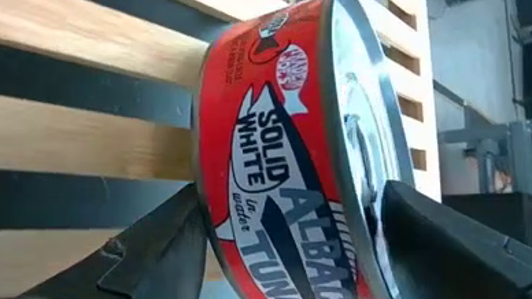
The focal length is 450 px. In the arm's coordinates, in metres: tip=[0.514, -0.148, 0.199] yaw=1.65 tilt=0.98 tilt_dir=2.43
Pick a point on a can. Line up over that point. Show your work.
Can: at (299, 135)
Where the gripper would land: (306, 205)
Gap right in the image ≈ -0.020 m
Gap up in the image ≈ 0.012 m
Image right, in the arm's axes = (cos(yaw), sin(yaw)) = (cos(1.65), sin(1.65)) = (-0.079, 0.997)
Image up, in the arm's axes = (-sin(yaw), cos(yaw)) = (-0.997, -0.079)
Move = gap right × image right + gap up × image up = -0.020 × (-0.079, 0.997) + 0.012 × (-0.997, -0.079) = (-0.010, -0.021) m
Target = tip + move = (0.514, -0.148) + (-0.010, -0.021) = (0.504, -0.169) m
Length of the move = √((-0.010)² + (-0.021)²) = 0.023 m
Lined up before the move (within 0.02 m)? 0.023 ≥ 0.02, so no
